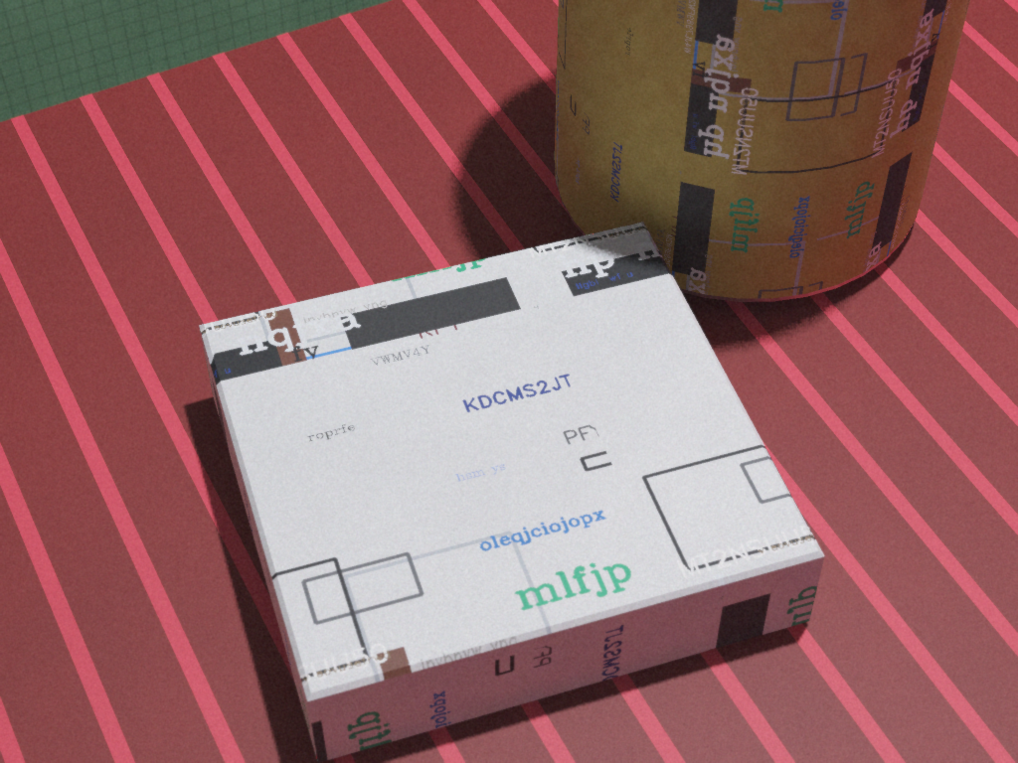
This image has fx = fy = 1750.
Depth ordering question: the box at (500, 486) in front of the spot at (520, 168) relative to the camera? Yes
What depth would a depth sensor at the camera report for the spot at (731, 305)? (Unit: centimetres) Approx. 34 centimeters
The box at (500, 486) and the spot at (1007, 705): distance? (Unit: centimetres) Approx. 9 centimeters
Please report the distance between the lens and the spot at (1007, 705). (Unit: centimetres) Approx. 28 centimeters
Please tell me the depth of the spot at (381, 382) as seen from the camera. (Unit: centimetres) Approx. 30 centimeters
